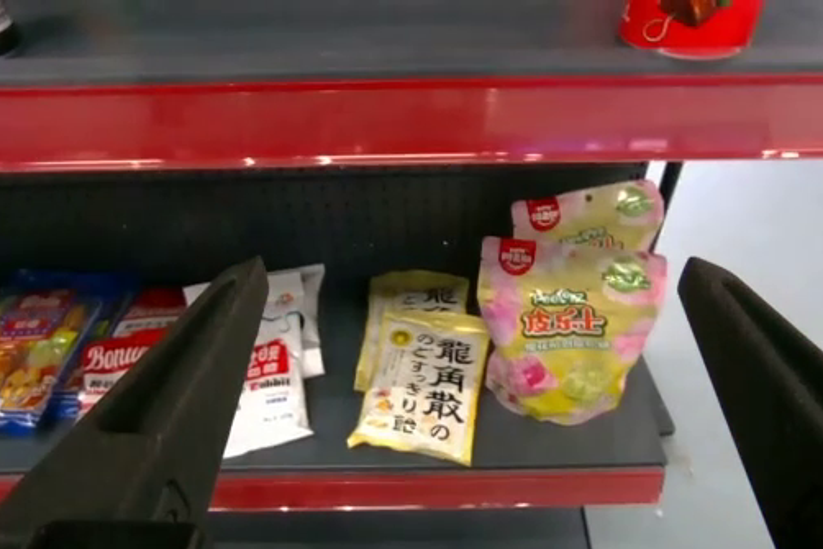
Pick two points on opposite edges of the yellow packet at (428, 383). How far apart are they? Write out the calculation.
Real size: about 11.8 cm
Edges: (375, 375), (478, 391)
Size in pixels = sqrt((478 - 375)^2 + (391 - 375)^2) = 104 px
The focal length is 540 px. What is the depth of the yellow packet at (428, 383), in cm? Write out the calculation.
Distance = focal length * real size / size in pixels = 540 * 11.8 / 104 = 61.3 cm
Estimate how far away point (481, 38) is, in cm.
29.0
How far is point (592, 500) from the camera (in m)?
0.574
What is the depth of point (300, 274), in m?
0.719
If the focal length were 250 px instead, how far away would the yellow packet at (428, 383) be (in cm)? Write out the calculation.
Distance = focal length * real size / size in pixels = 250 * 11.8 / 104 = 28.4 cm
